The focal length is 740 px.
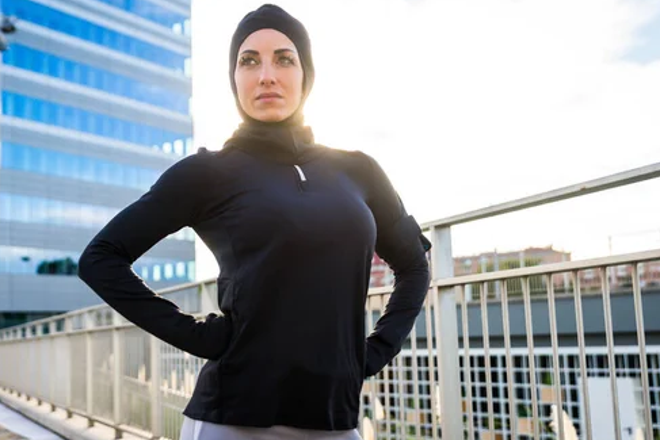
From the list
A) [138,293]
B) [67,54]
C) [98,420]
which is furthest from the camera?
[67,54]

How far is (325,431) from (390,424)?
178 centimetres

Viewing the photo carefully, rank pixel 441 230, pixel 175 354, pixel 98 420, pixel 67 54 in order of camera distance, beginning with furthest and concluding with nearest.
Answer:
pixel 67 54 > pixel 98 420 > pixel 175 354 > pixel 441 230

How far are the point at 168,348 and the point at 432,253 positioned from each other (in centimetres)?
287

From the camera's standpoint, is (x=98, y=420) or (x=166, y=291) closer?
(x=166, y=291)

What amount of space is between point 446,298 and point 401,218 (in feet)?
3.75

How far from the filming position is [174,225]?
5.47ft

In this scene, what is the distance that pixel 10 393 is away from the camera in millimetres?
12336

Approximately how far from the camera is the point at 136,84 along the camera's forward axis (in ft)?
156

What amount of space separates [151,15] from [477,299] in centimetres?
4996

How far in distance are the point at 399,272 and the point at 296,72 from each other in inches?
23.4

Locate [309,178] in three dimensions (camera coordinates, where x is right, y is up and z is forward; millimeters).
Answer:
(-47, 97, 1693)

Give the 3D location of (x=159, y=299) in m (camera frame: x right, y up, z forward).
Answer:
(-0.39, -0.18, 1.65)

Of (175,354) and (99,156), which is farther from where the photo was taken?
(99,156)

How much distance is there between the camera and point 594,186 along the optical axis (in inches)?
87.0

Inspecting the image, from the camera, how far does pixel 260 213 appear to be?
5.16 feet

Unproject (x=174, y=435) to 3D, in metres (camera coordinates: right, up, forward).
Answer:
(-1.11, -1.53, 5.20)

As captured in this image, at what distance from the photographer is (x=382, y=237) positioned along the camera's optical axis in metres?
1.96

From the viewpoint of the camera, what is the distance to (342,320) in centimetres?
160

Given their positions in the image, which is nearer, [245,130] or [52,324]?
[245,130]

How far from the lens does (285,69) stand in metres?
1.81

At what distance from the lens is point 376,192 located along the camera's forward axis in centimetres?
190

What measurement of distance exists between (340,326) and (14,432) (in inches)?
303
